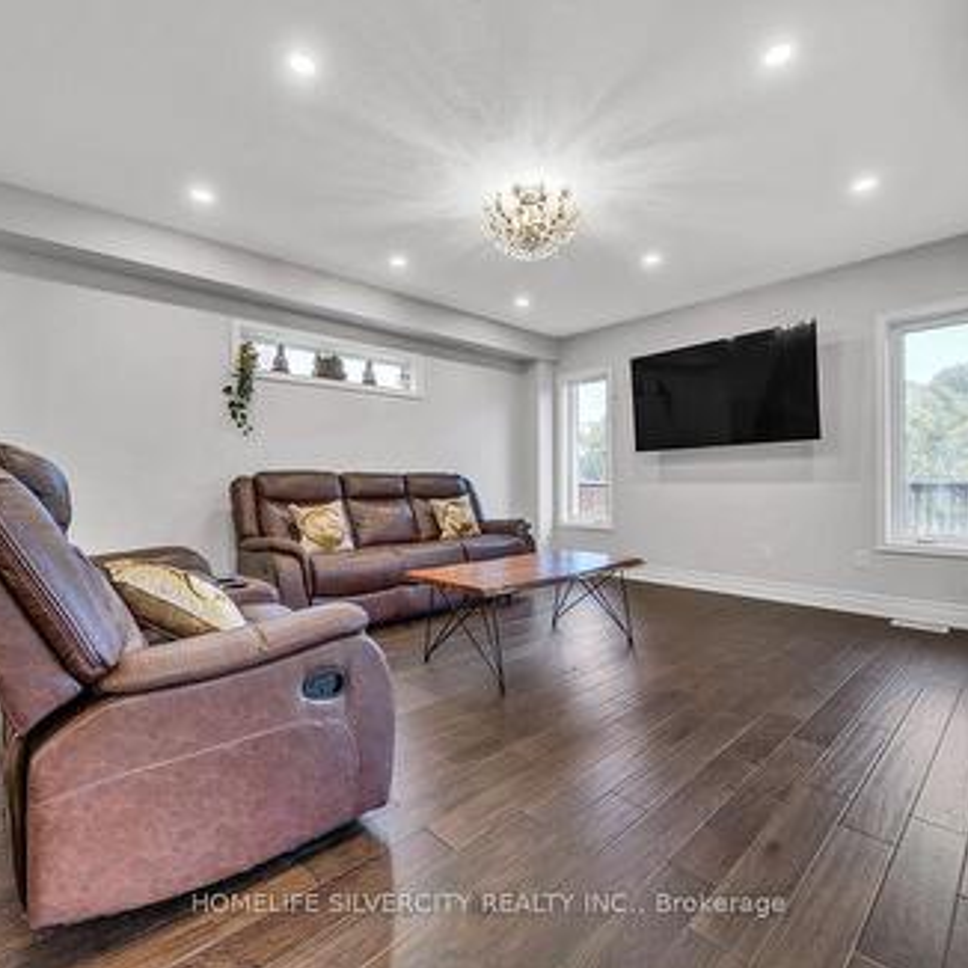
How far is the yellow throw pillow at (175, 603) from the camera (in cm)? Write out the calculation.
Edges: (110, 581), (246, 621)
Real span ≈ 40.1 cm
Span in the image = √((246 - 110)² + (621 - 581)²) = 142 px
Focal length ≈ 550 px
Depth = focal length × real span / span in the image = 550 × 40.1 / 142 = 155.3 cm
